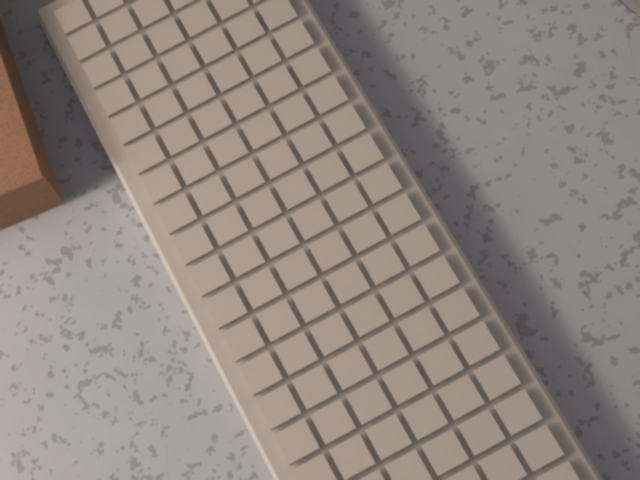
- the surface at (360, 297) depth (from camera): 70.2 cm.
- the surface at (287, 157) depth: 73.2 cm.
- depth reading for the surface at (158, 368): 71.8 cm.
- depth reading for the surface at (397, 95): 75.5 cm.
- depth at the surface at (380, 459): 67.1 cm.
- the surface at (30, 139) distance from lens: 73.7 cm.
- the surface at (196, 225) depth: 72.5 cm.
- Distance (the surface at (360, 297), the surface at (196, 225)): 9.1 cm.
